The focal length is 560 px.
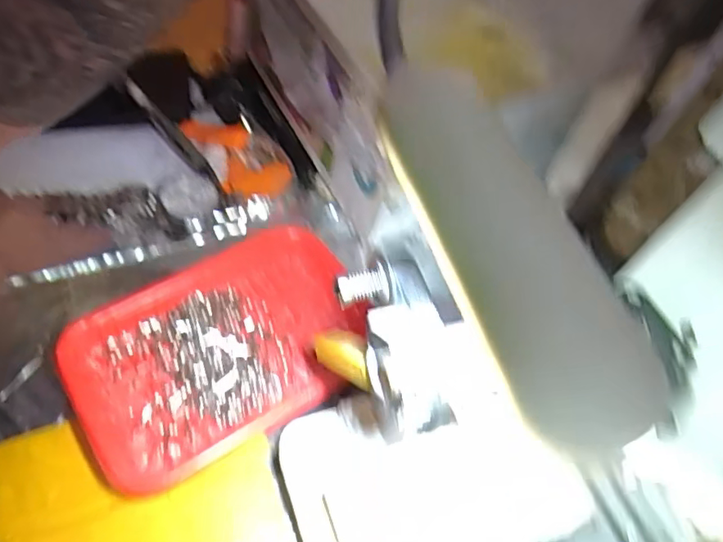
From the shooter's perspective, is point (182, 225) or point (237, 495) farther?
point (182, 225)

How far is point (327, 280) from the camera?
0.37 m

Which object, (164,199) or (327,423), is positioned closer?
(327,423)

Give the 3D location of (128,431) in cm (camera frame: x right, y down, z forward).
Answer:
(-12.3, 8.4, 28.6)

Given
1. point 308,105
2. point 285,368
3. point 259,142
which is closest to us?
point 285,368

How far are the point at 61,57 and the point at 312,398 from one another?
8.54 inches

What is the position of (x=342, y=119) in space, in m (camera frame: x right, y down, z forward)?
(-0.012, -0.091, 0.335)

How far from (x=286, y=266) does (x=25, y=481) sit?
18.5 cm

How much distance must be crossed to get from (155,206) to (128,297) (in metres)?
0.09

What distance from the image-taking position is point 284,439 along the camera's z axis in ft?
0.95

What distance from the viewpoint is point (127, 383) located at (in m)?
0.30

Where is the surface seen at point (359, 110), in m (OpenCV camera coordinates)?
(-0.002, -0.092, 0.323)

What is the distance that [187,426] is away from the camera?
294mm

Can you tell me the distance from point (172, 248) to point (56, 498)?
168 mm

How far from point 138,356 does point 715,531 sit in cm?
27.6

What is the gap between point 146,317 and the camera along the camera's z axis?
1.045 ft

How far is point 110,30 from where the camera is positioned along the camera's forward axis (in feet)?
0.87

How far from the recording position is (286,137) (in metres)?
0.43

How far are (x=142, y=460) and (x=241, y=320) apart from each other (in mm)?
95

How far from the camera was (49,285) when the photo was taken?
0.34 meters

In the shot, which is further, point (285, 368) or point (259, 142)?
point (259, 142)

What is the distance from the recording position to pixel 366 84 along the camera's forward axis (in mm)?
311

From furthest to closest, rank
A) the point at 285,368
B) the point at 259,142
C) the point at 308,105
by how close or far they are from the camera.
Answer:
the point at 259,142, the point at 308,105, the point at 285,368
